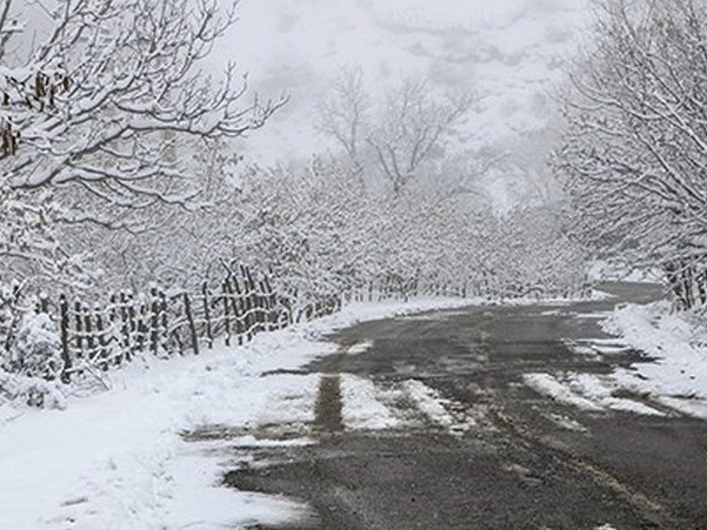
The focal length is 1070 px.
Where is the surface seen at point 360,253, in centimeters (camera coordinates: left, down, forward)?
(-40, -59, 5694)

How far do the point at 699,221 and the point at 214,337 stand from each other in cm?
1275

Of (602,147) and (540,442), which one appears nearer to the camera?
(540,442)

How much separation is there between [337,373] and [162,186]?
11.4 metres

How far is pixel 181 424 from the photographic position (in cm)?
1319

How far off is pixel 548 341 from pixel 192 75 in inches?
428

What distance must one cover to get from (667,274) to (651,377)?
14027 mm

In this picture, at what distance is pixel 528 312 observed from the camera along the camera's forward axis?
41.8 m

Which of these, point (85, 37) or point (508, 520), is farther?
point (85, 37)

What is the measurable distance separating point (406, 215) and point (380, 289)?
1053cm

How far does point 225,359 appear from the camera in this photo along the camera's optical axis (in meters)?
21.9

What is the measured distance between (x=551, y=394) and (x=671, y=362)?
5115 millimetres

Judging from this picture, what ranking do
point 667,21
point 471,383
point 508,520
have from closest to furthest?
point 508,520, point 471,383, point 667,21

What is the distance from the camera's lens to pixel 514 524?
26.2 ft

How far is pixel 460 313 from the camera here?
1677 inches

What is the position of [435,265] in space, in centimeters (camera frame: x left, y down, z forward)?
(-564, 3, 7292)

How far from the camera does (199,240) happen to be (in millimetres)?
31240

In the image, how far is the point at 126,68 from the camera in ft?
60.1

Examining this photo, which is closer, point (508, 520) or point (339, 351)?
point (508, 520)

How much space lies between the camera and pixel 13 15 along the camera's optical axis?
18724mm

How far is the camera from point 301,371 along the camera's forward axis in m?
19.6

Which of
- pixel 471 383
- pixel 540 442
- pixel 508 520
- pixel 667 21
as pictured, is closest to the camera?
pixel 508 520

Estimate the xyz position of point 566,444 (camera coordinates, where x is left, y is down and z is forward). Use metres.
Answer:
(-2.30, 1.95, 11.37)
